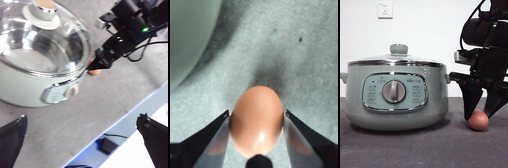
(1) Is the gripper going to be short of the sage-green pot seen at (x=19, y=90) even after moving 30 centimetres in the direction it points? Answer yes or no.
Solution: No.
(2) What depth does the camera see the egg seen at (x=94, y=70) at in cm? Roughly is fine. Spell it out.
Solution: Fifty-two centimetres.
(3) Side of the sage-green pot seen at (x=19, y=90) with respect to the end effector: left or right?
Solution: Left.
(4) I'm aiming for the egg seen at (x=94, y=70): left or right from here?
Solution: Right.
